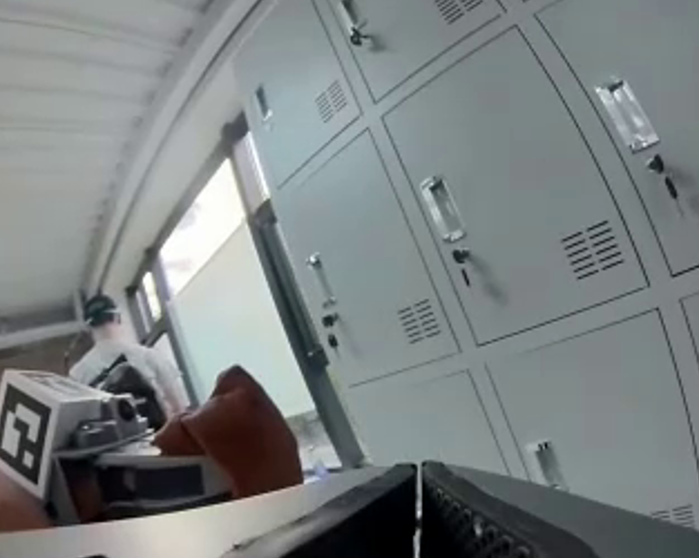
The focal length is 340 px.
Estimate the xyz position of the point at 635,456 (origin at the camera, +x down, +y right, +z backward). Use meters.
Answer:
(0.243, 0.382, -0.323)

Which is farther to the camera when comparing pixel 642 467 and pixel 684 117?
pixel 642 467

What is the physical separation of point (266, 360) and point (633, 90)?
1.998 metres

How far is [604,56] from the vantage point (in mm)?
321

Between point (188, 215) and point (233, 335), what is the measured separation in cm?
98.9

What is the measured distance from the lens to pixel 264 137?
741mm

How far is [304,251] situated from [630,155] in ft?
1.872

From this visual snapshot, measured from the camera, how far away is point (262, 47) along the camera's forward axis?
0.739 meters

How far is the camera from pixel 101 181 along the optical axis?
7.337 feet

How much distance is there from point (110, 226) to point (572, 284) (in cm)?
309.3

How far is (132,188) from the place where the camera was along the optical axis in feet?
7.394

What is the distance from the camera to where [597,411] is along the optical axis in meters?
0.360

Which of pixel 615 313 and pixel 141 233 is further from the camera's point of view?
pixel 141 233

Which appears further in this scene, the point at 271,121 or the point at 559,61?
the point at 271,121

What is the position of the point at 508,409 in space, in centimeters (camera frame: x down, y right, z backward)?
(19.5, 23.2, -44.3)

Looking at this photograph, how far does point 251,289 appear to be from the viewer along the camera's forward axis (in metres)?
1.998

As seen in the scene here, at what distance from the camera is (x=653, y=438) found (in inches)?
12.14

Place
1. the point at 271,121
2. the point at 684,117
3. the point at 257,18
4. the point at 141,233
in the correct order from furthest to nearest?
1. the point at 141,233
2. the point at 257,18
3. the point at 271,121
4. the point at 684,117

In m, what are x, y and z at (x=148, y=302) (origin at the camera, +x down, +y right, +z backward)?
(0.206, -1.963, -3.140)

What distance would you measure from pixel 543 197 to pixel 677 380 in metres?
0.300

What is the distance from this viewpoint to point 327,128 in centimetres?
62.2

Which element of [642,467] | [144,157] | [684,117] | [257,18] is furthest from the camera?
[144,157]

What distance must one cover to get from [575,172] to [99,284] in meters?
3.912
